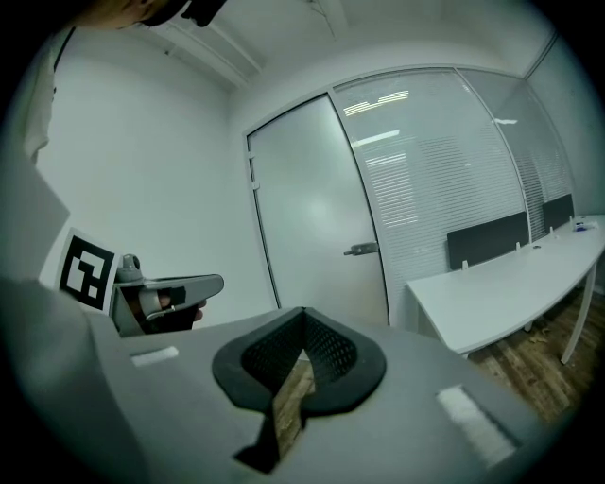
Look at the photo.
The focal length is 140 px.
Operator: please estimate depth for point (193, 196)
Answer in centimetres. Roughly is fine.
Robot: That's 95 centimetres.
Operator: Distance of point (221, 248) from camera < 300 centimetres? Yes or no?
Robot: yes
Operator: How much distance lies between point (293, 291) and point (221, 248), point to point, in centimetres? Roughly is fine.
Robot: Somewhere around 68 centimetres.
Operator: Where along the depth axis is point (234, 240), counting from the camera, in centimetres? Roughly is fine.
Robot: Estimated at 118 centimetres.
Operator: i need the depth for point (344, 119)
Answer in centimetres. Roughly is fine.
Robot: It's about 85 centimetres away.
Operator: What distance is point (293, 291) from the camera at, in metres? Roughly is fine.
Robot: Depth: 1.09 metres.
